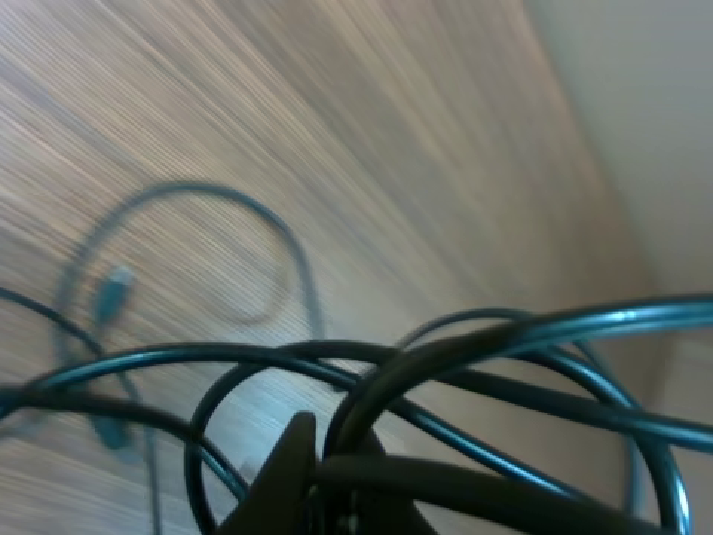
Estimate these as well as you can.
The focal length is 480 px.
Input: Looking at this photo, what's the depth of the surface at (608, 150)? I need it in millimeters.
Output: Its depth is about 537 mm.
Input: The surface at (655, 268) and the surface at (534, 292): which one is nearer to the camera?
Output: The surface at (534, 292) sits closer.
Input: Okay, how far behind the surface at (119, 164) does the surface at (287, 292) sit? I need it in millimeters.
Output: Estimated 72 mm.
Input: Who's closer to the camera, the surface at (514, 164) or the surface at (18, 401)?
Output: The nearer one is the surface at (18, 401).
